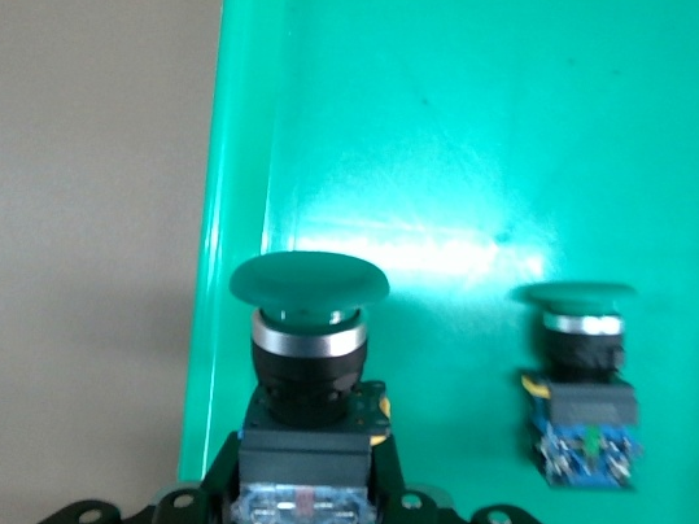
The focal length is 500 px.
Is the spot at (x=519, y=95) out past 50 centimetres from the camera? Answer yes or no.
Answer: no
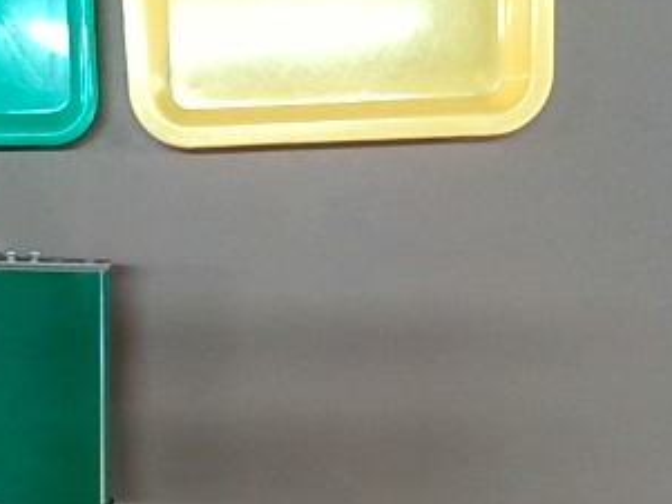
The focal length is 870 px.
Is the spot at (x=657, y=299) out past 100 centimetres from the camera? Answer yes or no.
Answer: no
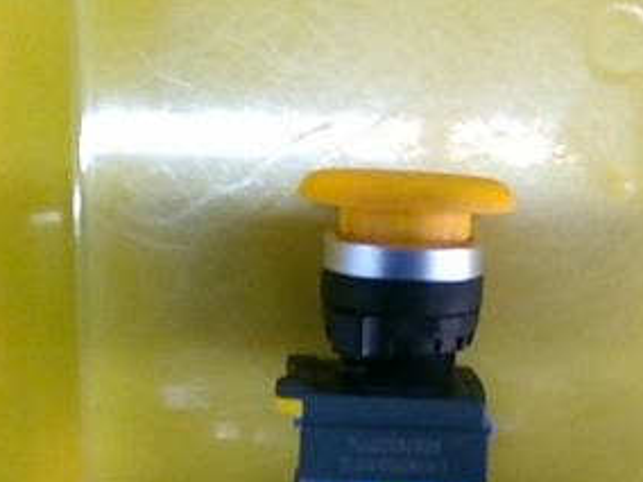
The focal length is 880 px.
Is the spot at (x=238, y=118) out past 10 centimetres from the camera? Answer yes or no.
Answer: yes
